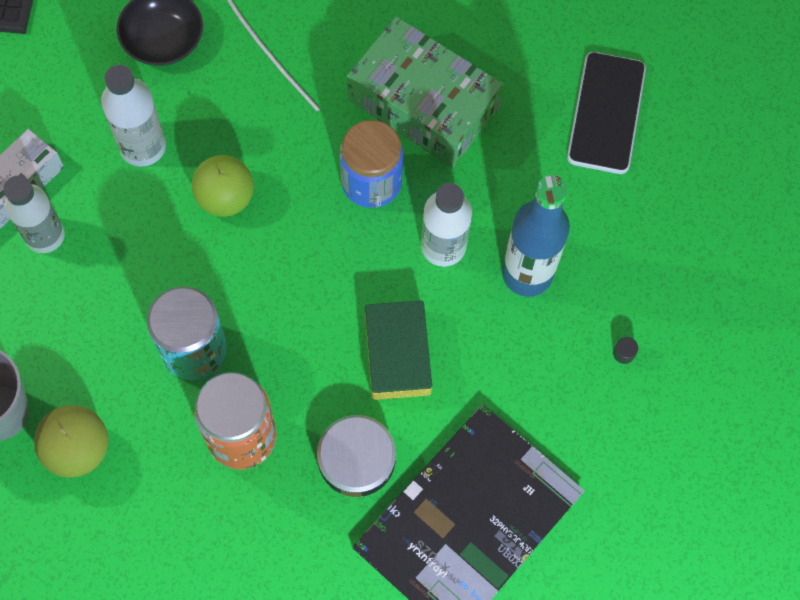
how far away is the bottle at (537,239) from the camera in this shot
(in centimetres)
Roughly 143 cm from the viewpoint.
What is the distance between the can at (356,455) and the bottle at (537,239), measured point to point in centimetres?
Estimated: 30 cm.
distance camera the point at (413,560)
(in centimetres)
145 cm or so.
